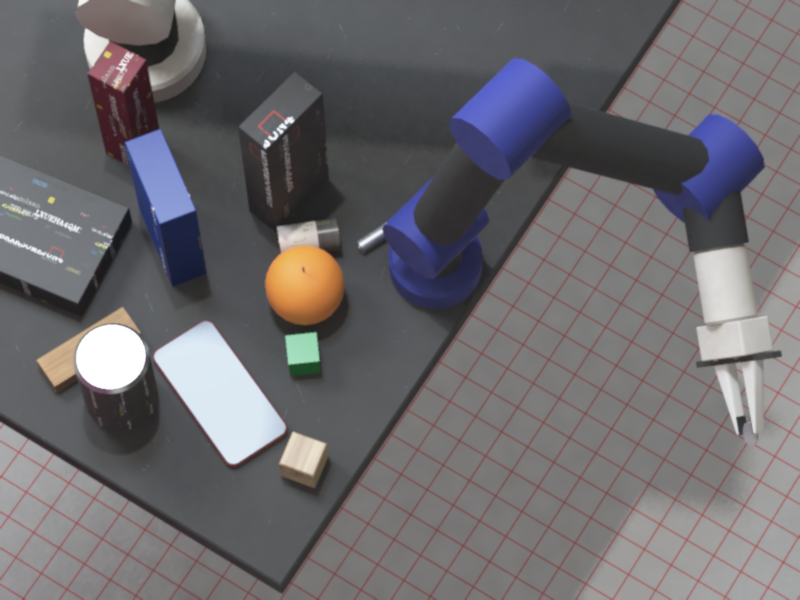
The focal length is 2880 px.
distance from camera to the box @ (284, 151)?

It's about 2.83 meters away.

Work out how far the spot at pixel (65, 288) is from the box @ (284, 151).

They're about 0.27 meters apart.

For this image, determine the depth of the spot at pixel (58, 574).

Roughly 3.63 meters.

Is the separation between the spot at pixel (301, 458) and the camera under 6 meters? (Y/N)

Y

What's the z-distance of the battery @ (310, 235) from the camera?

Looks like 2.93 meters.

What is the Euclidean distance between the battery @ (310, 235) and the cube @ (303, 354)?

Best guess: 0.13 meters.

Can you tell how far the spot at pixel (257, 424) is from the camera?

The camera is 2.87 meters from the spot at pixel (257, 424).

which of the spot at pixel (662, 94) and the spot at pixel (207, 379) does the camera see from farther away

Farther: the spot at pixel (662, 94)

